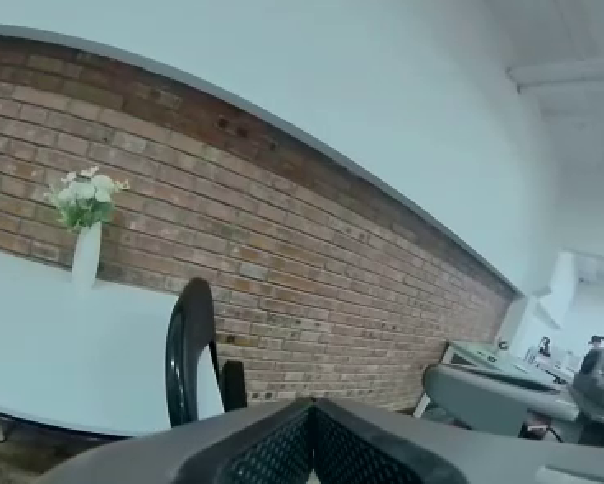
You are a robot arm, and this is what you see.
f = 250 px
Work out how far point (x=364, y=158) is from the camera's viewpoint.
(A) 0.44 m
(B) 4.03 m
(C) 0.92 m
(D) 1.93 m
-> (C)
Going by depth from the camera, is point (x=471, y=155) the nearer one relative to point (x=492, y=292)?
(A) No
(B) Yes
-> (B)
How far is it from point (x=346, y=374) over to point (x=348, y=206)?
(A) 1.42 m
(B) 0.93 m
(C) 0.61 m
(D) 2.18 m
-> (B)
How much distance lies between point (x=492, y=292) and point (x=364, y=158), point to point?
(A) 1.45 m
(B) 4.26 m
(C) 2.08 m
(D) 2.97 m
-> (C)
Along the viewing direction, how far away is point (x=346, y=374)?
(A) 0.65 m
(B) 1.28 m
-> (B)
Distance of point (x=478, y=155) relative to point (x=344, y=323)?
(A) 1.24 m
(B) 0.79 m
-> (A)
